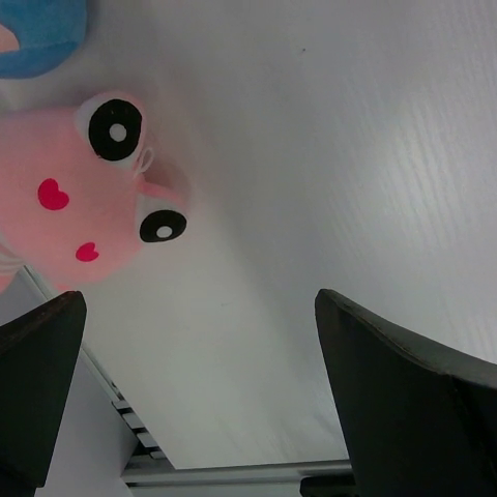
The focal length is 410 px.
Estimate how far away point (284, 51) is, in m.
0.210
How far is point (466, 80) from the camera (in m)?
0.191
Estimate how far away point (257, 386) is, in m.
0.328
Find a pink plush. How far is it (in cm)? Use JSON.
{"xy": [51, 194], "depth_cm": 20.1}
